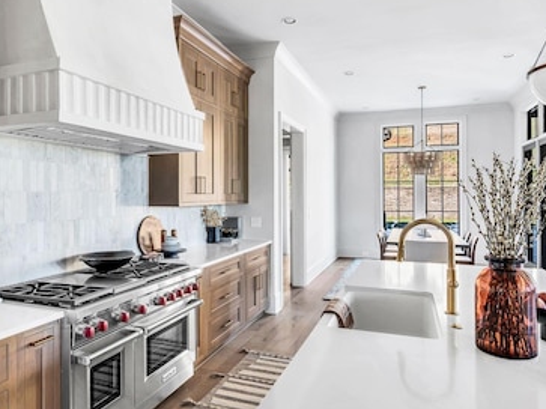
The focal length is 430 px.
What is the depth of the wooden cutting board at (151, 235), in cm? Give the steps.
Edges: (150, 215), (150, 254)
Physical size ≈ 33.4 cm
Apparent size = 254 - 215 = 39 px
Distance = focal length · physical size / apparent size = 430 · 33.4 / 39 = 368.3 cm
